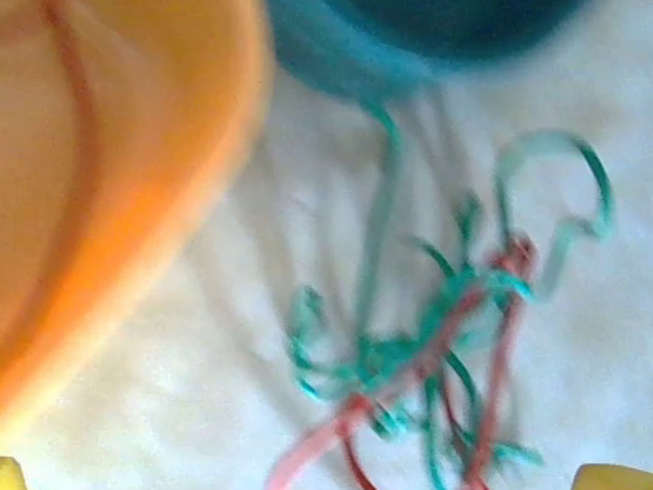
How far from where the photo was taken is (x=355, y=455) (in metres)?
0.212

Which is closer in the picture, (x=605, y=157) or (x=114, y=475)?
(x=114, y=475)

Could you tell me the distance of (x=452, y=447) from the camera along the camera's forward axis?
223 millimetres

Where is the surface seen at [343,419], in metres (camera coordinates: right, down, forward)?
(0.005, 0.057, 0.212)

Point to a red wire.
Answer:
[79,135]

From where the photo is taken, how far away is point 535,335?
240mm

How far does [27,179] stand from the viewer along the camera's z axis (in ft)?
0.611

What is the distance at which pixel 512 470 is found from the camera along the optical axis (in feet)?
0.753

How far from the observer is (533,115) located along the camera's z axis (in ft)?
0.828

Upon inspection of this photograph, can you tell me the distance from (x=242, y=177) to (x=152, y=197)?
3.4 centimetres

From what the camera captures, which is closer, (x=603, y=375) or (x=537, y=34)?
(x=537, y=34)

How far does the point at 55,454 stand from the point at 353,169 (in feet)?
0.424

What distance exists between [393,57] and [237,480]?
131 millimetres

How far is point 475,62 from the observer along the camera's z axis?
16.6 centimetres

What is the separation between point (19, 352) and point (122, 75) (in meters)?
0.088

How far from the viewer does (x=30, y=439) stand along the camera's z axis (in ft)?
0.594

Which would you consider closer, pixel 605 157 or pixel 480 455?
pixel 480 455

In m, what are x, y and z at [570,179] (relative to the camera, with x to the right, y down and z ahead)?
(0.092, -0.025, 0.254)
